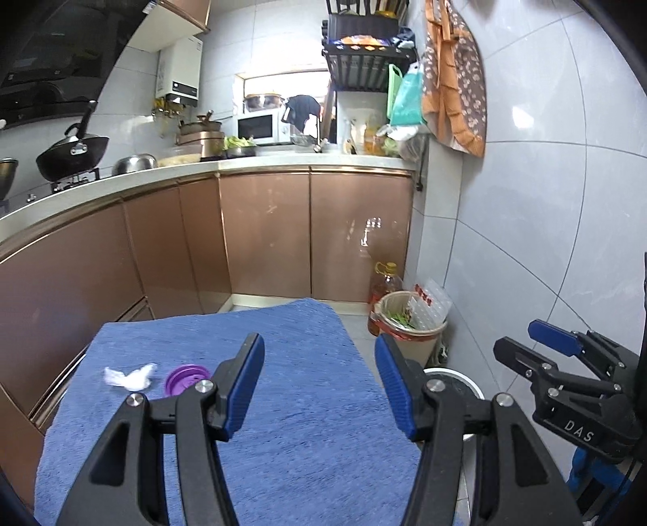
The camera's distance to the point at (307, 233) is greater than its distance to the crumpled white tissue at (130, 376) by 84.6 cm.
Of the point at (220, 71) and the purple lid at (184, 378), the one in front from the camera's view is the purple lid at (184, 378).
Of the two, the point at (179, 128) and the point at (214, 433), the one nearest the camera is the point at (214, 433).
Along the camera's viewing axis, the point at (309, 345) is 44.0 cm out.
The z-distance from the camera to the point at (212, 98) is 134.7 cm.
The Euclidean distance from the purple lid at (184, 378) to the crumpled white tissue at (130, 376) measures 10.2 cm.
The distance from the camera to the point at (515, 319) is 46.3 cm.
